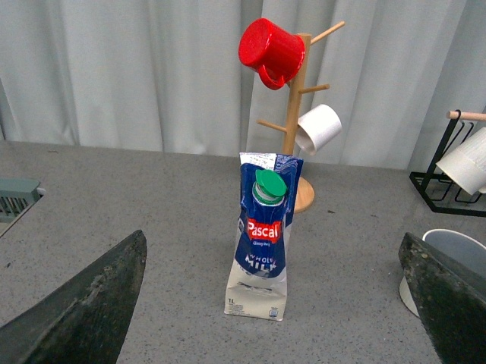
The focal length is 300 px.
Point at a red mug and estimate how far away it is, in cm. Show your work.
Location: (269, 49)
Edge pixels: (241, 39), (298, 69)
Apparent span = √((298 − 241)² + (69 − 39)²) = 64 px
Actual span ≈ 9.1 cm
Distance = focal length × actual span ÷ apparent span = 300 × 9.1 ÷ 64 = 42.7 cm
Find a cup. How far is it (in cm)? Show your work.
Location: (320, 125)
Edge pixels: (298, 143), (334, 112)
Apparent span = √((334 − 298)² + (143 − 112)²) = 48 px
Actual span ≈ 8.8 cm
Distance = focal length × actual span ÷ apparent span = 300 × 8.8 ÷ 48 = 55.0 cm
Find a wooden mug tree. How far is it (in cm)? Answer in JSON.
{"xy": [306, 195], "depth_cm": 58.5}
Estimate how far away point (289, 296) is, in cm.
40.4
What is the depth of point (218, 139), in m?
0.693
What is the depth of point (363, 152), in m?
0.703
